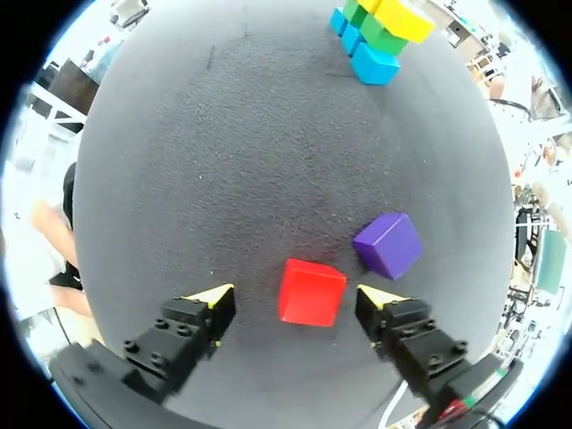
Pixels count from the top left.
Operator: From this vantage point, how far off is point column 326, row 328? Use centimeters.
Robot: 12.2
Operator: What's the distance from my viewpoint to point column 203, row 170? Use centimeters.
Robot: 11.4
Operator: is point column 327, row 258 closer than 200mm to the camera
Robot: Yes
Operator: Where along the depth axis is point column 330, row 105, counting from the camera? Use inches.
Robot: 4.9
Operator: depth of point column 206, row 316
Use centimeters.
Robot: 7.5
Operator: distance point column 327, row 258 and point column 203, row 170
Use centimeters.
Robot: 10.3
